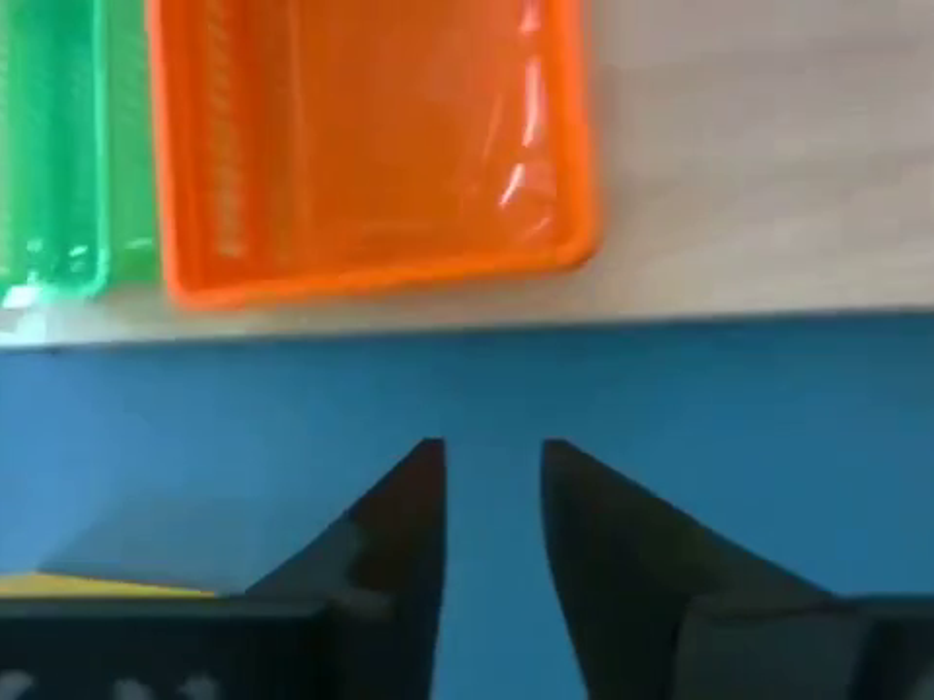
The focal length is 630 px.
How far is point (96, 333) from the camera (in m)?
0.256
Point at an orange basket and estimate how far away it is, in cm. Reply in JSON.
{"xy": [374, 127], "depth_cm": 21.5}
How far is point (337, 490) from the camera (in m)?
0.270
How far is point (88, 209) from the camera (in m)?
0.270
